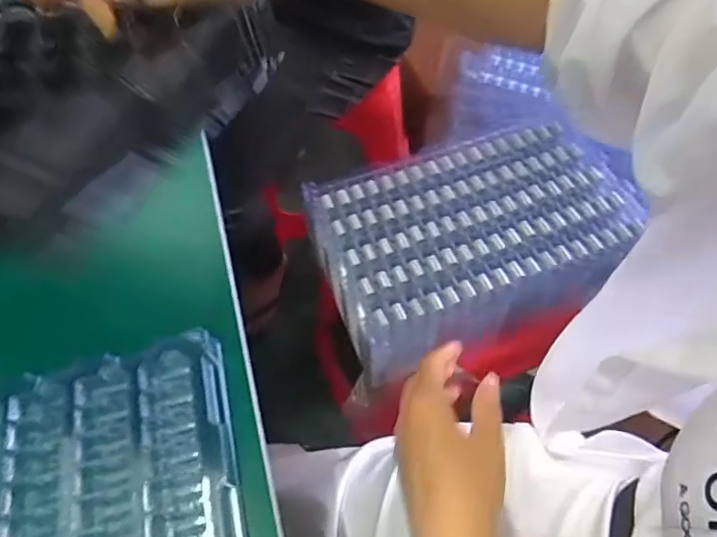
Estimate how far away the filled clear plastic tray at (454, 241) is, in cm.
63.9
